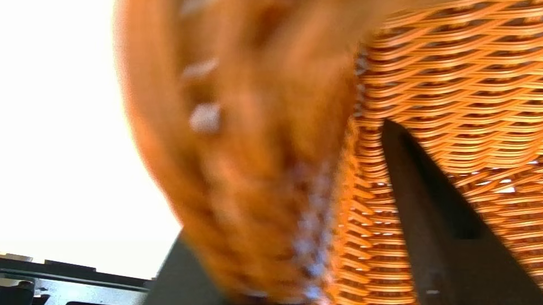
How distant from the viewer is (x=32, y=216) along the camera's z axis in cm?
19.8

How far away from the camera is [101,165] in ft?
0.561

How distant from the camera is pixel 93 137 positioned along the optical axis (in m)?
0.158

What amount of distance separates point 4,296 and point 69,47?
24.7cm

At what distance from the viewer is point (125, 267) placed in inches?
9.84

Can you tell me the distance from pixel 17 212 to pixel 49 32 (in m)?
0.118

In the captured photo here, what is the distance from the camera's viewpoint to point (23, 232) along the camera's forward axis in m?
0.209

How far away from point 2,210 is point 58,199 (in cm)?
3.0

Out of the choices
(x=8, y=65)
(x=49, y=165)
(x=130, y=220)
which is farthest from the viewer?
(x=130, y=220)

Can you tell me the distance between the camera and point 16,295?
11.08 inches

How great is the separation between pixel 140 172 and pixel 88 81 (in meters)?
0.055

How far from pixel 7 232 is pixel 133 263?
0.240 feet

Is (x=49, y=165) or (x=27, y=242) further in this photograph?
(x=27, y=242)

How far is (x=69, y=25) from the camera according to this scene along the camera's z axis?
119mm

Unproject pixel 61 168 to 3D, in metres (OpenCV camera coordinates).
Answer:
(-0.096, 0.007, 0.171)

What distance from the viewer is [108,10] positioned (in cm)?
12.1

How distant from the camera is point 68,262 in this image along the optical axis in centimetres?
23.8

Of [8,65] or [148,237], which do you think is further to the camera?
[148,237]

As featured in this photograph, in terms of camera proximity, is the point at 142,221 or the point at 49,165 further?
the point at 142,221

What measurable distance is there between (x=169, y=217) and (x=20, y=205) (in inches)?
2.83

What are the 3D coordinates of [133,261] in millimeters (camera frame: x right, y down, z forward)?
(-91, 73, 246)

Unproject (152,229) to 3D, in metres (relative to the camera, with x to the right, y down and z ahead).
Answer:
(-0.070, 0.045, 0.217)

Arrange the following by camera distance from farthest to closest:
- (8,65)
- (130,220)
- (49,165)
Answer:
1. (130,220)
2. (49,165)
3. (8,65)
